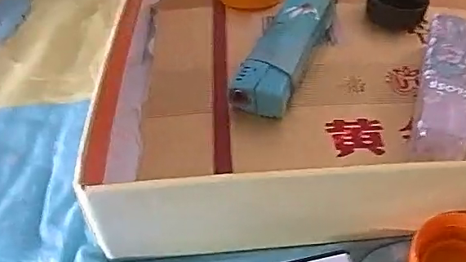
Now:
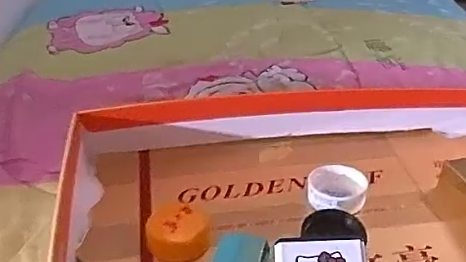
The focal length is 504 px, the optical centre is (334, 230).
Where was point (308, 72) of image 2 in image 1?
out of view
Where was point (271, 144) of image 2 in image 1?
out of view
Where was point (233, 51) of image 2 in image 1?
out of view
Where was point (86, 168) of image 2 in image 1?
out of view
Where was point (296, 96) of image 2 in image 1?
out of view
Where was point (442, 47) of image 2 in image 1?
out of view
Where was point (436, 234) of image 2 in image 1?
out of view
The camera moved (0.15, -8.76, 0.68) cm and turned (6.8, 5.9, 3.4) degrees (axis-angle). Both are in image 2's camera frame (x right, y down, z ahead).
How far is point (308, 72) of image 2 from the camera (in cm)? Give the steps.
Match in image 1: out of view, so can't triangulate
Depth by eye: about 36.6 cm
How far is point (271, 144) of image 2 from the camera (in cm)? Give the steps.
Match in image 1: out of view, so can't triangulate
Depth by eye: about 29.3 cm
